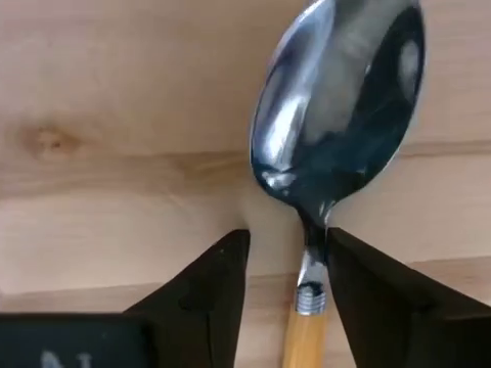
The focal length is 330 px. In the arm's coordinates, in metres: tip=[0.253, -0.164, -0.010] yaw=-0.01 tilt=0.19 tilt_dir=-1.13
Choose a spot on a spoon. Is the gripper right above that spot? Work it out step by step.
Spoon: pixel (342, 92)
Spot straight below the gripper: (282, 242)
Error right in the picture: about 0.014 m
Error up in the picture: about 0.049 m
Picture right, in the arm's axes = (cos(yaw), sin(yaw)) = (cos(-0.01), sin(-0.01)) = (1.000, -0.010)
Picture up, in the arm's axes = (-sin(yaw), cos(yaw)) = (0.010, 1.000)
Move = error right * picture right + error up * picture up = 0.014 * (1.000, -0.010) + 0.049 * (0.010, 1.000) = (0.014, 0.049) m
Goal = tip + move = (0.253, -0.164) + (0.014, 0.049) = (0.267, -0.115) m
Length of the move = sqrt(0.014^2 + 0.049^2) = 0.051 m
Lined up (within 0.02 m)? 0.051 >= 0.02, so no
